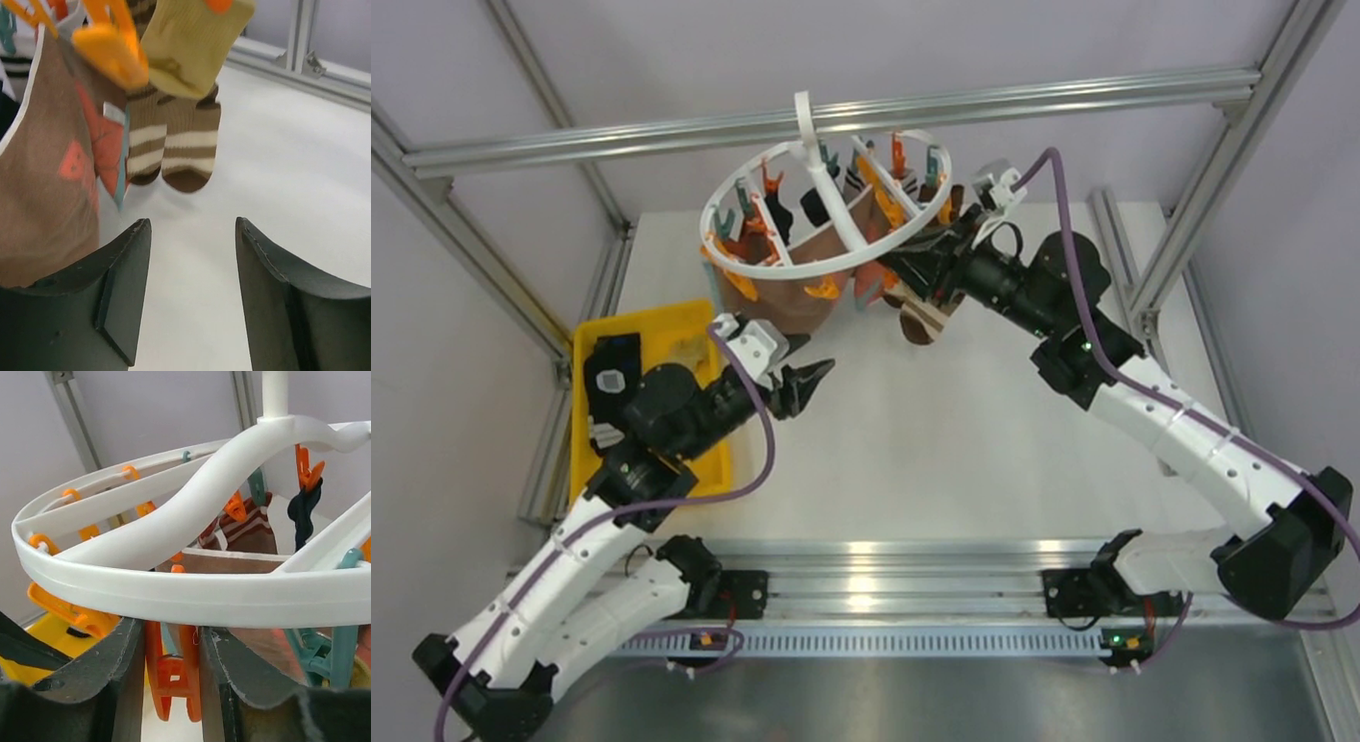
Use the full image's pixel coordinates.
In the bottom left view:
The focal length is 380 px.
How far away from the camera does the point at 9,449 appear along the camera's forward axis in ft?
2.07

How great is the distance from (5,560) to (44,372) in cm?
34.5

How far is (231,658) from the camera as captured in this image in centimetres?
9.3

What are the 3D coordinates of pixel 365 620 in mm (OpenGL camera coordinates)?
(51, -18, -105)

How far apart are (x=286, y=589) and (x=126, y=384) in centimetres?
65.7

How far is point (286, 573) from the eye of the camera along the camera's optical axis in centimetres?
10.8

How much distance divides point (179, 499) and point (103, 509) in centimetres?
7.7

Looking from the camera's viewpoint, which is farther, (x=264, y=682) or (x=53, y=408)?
(x=53, y=408)

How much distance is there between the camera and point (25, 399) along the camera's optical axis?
0.61 m

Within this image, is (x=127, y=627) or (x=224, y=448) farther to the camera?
(x=224, y=448)

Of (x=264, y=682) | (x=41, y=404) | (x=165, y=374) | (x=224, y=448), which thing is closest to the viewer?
(x=264, y=682)

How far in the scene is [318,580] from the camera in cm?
10.4

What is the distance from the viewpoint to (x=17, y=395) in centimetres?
60.4

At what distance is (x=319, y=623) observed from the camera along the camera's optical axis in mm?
106

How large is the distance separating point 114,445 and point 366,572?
666 mm

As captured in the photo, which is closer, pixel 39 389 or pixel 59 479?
pixel 39 389

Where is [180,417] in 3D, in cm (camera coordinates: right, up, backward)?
(-1.1, 27.6, -75.1)

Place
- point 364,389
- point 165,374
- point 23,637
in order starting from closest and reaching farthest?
point 23,637
point 364,389
point 165,374

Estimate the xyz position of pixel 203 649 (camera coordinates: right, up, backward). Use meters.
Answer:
(0.005, -0.029, -0.116)

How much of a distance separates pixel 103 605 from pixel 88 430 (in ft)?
1.94

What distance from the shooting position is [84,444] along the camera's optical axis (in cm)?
66.6

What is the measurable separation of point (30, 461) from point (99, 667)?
0.66 m

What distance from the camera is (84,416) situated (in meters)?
0.64
